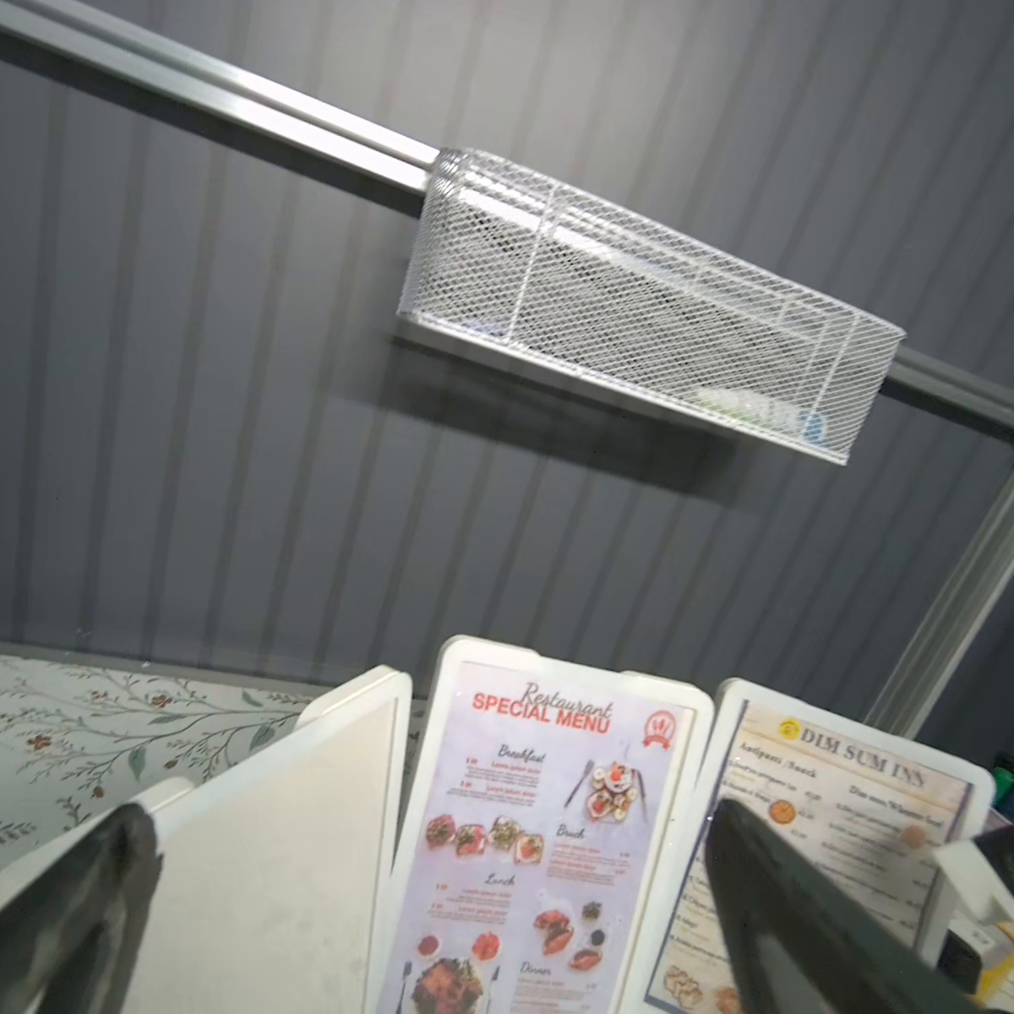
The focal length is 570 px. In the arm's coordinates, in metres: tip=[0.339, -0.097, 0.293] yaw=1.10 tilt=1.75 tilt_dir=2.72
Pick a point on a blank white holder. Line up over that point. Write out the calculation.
Blank white holder: at (297, 842)
Going straight down, the gripper lands: below the picture
Error right in the picture ≈ -0.018 m
Error up in the picture ≈ 0.092 m
Picture right, in the arm's axes = (cos(yaw), sin(yaw)) = (cos(1.10), sin(1.10)) = (0.454, 0.891)
Picture up, in the arm's axes = (-sin(yaw), cos(yaw)) = (-0.891, 0.454)
Move = error right × picture right + error up × picture up = -0.018 × (0.454, 0.891) + 0.092 × (-0.891, 0.454) = (-0.090, 0.026) m
Target = tip + move = (0.339, -0.097) + (-0.090, 0.026) = (0.249, -0.071) m
Length of the move = √((-0.090)² + 0.026²) = 0.094 m
Lined up before the move (within 0.02 m)? 0.094 ≥ 0.02, so no
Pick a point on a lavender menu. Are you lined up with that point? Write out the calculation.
Lavender menu: at (535, 835)
Going straight down, the gripper lands: below the picture
Error right in the picture ≈ 0.105 m
Error up in the picture ≈ 0.170 m
Picture right, in the arm's axes = (cos(yaw), sin(yaw)) = (cos(1.10), sin(1.10)) = (0.454, 0.891)
Picture up, in the arm's axes = (-sin(yaw), cos(yaw)) = (-0.891, 0.454)
Move = error right × picture right + error up × picture up = 0.105 × (0.454, 0.891) + 0.170 × (-0.891, 0.454) = (-0.104, 0.171) m
Target = tip + move = (0.339, -0.097) + (-0.104, 0.171) = (0.235, 0.074) m
Length of the move = √((-0.104)² + 0.171²) = 0.200 m
Lined up (within 0.02 m)? 0.200 ≥ 0.02, so no
